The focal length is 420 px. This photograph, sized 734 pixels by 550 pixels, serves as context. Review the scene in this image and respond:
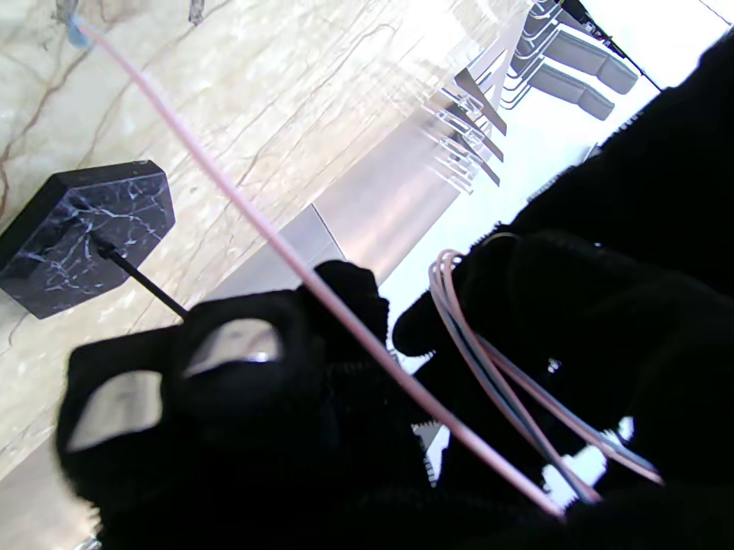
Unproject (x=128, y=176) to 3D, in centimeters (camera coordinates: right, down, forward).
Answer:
(-11.3, -4.7, 19.8)

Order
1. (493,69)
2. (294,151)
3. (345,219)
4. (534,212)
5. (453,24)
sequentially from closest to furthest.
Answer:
(534,212) < (294,151) < (453,24) < (345,219) < (493,69)

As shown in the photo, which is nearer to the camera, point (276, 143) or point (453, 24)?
point (276, 143)

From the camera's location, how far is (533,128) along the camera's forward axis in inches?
34.83

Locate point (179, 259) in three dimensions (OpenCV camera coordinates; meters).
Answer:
(-0.147, -0.012, 0.326)

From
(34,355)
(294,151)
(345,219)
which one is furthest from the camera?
(345,219)

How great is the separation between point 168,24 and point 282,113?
0.426ft

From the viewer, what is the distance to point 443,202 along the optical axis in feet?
2.22

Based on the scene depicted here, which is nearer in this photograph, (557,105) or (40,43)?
(40,43)

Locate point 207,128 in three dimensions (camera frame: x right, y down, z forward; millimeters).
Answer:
(-92, -85, 240)

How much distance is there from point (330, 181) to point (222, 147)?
0.25 m

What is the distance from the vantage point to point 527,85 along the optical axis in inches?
37.74

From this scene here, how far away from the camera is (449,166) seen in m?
0.72

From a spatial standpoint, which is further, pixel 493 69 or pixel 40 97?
pixel 493 69

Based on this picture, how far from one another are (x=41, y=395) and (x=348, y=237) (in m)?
0.38

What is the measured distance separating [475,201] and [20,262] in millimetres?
635

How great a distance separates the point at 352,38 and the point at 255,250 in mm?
242

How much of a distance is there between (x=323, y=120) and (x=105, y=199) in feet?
0.72

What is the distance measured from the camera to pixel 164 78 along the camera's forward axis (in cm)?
18.8

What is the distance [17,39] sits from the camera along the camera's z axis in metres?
0.13

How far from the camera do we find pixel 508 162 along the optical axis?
79.6cm

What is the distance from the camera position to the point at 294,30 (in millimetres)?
243

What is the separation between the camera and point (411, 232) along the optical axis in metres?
0.63
